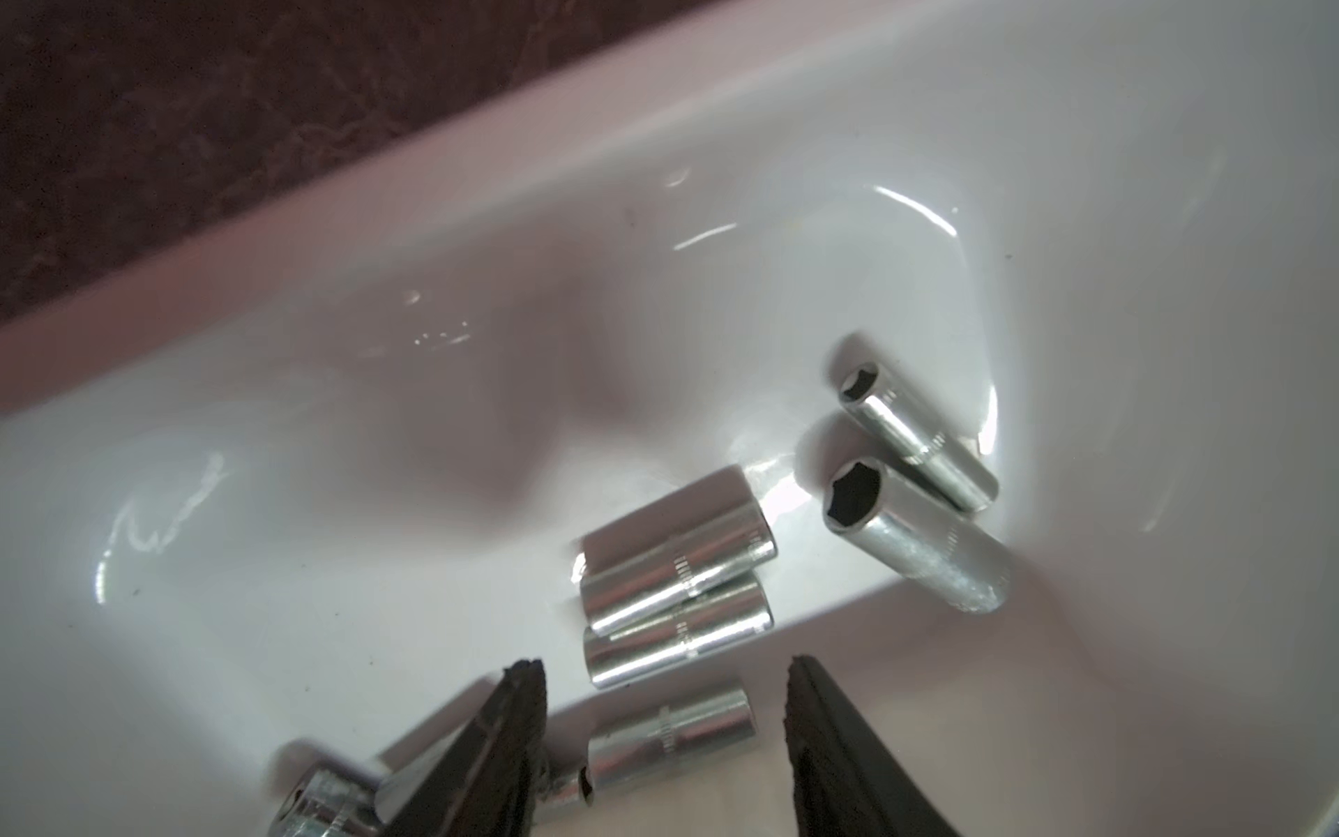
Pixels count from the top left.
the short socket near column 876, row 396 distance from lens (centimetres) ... 10.4
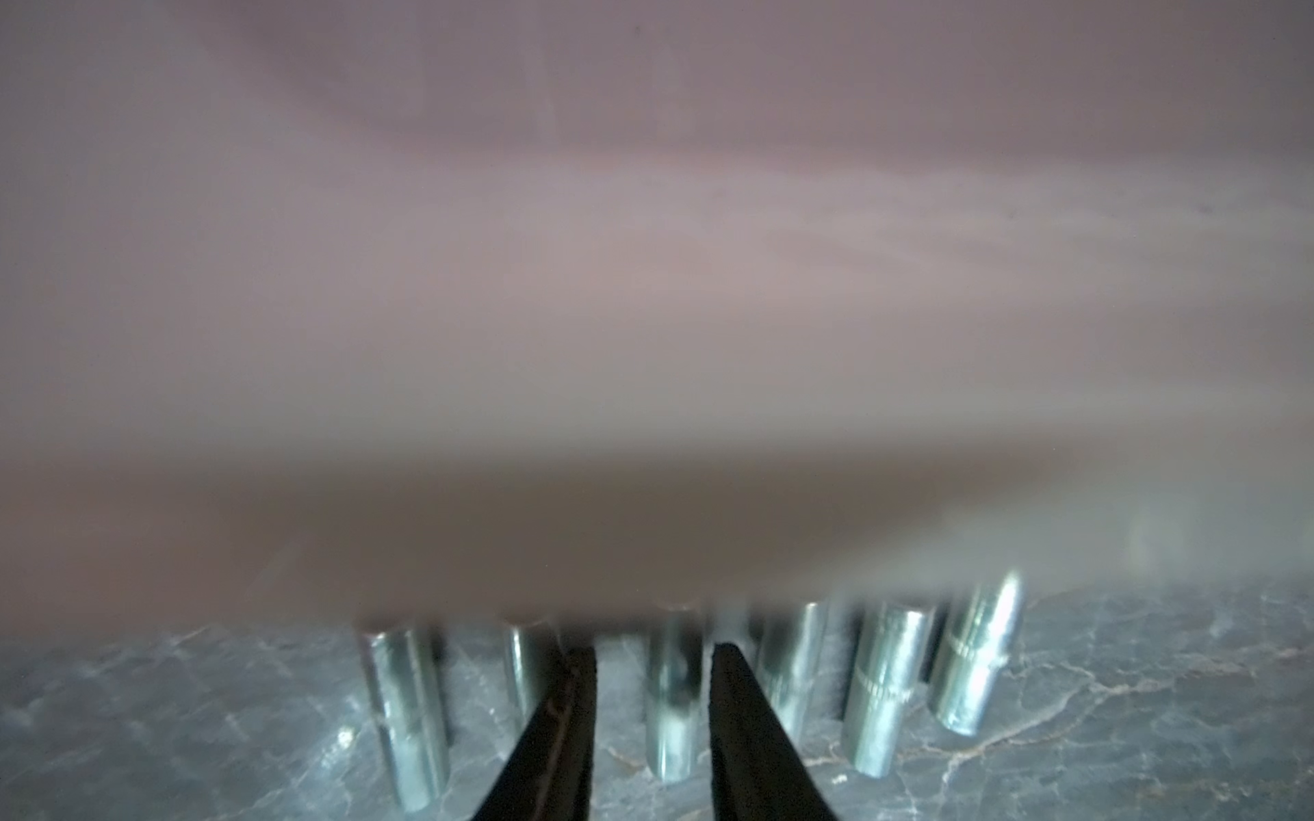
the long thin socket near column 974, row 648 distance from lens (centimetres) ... 9.8
